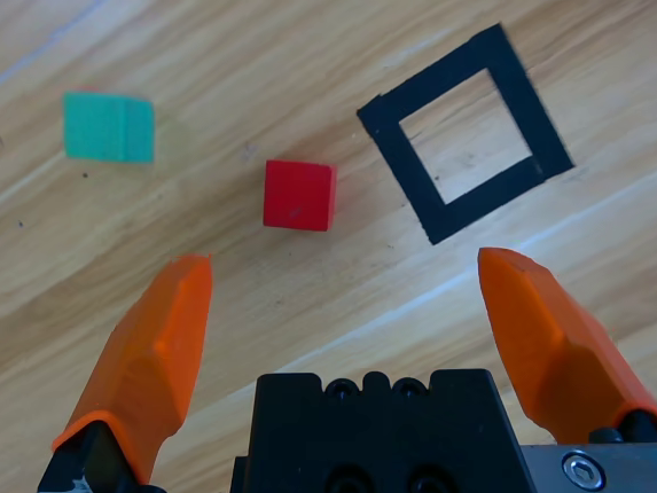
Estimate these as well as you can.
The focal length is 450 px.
Comparing how far the teal-green cube at [109, 126] and the point at [260, 491] are from the camera, the nearer is the point at [260, 491].
The 3D distance between the teal-green cube at [109, 126] and the red cube at [297, 193] comes to 0.124 metres.
The red cube at [297, 193] sits 0.268 metres from the camera.
Relative to the camera, the point at [281, 443] sits at a depth of 0.069 metres.
The depth of the point at [329, 38] is 0.289 metres.
The point at [419, 83] sits deeper in the scene than the point at [628, 463], by 0.218 metres.
